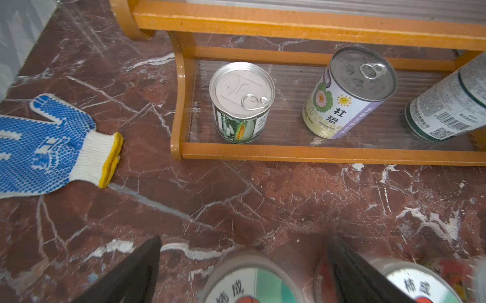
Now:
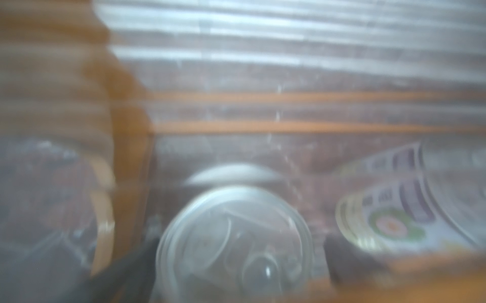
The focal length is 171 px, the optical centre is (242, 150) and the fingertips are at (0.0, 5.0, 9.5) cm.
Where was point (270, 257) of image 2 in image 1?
[254, 93]
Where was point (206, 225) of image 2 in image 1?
[228, 78]
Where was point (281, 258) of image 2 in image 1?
[258, 94]
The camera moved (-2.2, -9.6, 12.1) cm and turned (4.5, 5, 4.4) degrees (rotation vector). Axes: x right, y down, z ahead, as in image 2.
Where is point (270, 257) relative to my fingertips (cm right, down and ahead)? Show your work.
Same point in image 1: (254, 93)
Lens distortion: small, but non-square pixels can throw off triangulation
Depth ≈ 8.3 cm
Right of the camera ≈ 1.4 cm
Down from the camera ≈ 4.9 cm
Offset = (right, down, depth) − fingertips = (1.4, 4.9, 8.3) − (0.0, 5.0, 9.5) = (1.4, -0.1, -1.2) cm
Between the fingers? yes
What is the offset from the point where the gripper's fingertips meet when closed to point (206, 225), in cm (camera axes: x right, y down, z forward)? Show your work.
Same point in image 1: (228, 78)
Lens distortion: small, but non-square pixels can throw off triangulation
Depth ≈ 8.4 cm
Right of the camera ≈ -1.7 cm
Down from the camera ≈ 3.5 cm
Offset = (right, down, depth) − fingertips = (-1.7, 3.5, 8.4) − (0.0, 5.0, 9.5) = (-1.7, -1.5, -1.1) cm
Between the fingers? no
